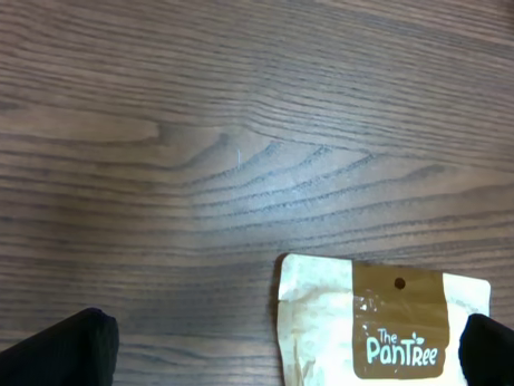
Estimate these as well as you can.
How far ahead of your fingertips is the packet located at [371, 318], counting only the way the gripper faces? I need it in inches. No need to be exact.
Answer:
Approximately 4 inches
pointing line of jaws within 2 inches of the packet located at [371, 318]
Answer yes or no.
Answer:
No
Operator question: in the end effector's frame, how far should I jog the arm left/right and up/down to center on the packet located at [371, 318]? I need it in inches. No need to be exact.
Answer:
Right by 2 inches, down by 3 inches
